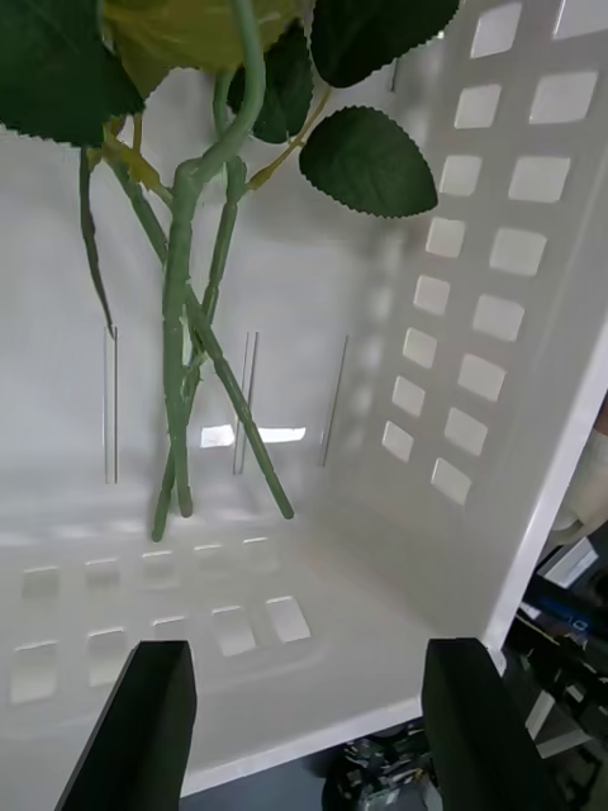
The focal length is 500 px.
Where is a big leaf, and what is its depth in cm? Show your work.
Location: (360, 159)
Edge pixels: (314, 129), (436, 202)
Size in the image = √((436 − 314)² + (202 − 129)²) = 142 px
Actual size ≈ 5.0 cm
Depth = focal length × actual size / size in the image = 500 × 5.0 / 142 = 17.6 cm
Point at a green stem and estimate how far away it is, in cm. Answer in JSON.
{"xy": [199, 319], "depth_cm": 19.8}
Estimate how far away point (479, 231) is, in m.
0.20
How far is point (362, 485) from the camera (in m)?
0.27
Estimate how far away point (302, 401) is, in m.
0.25
